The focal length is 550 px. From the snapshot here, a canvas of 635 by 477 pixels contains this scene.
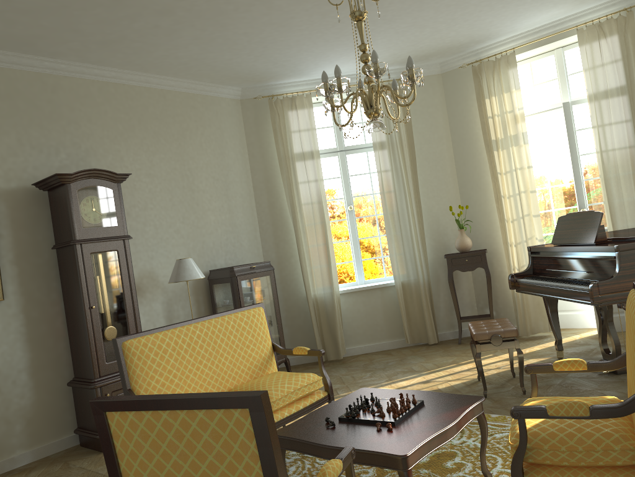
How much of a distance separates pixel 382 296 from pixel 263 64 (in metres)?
3.24

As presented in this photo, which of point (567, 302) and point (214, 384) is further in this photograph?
point (567, 302)

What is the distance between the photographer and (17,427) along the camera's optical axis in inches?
186

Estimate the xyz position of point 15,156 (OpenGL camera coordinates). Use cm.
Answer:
(-272, 73, -496)

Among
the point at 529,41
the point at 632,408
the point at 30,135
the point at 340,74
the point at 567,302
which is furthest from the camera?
the point at 567,302

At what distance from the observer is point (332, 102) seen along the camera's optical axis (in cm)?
358

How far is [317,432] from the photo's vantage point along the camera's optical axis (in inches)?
116

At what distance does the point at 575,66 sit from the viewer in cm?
653

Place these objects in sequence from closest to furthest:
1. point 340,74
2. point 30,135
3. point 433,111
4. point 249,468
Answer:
point 249,468
point 340,74
point 30,135
point 433,111

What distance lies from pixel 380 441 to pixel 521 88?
5.63 m

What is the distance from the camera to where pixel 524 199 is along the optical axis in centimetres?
659

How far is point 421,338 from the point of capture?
280 inches

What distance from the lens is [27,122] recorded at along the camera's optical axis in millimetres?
5075

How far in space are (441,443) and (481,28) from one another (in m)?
4.94

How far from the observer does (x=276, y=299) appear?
6423 mm

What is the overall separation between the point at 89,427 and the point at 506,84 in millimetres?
5790

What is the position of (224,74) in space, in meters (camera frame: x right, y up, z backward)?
(-1.08, 1.90, -6.37)

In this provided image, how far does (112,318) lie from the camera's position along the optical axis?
495 centimetres

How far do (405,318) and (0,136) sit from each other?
4894mm

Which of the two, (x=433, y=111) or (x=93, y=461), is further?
(x=433, y=111)

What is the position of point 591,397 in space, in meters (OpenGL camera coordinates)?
(1.32, -0.77, -2.65)

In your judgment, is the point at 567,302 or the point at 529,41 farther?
the point at 567,302

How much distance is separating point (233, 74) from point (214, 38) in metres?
1.11
